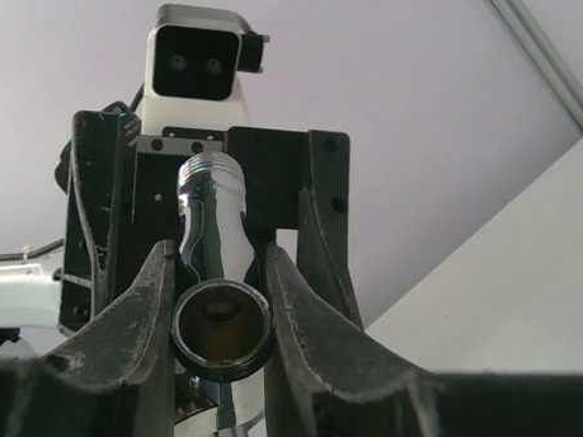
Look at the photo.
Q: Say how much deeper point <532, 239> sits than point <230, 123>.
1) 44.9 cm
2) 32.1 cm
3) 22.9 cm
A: 1
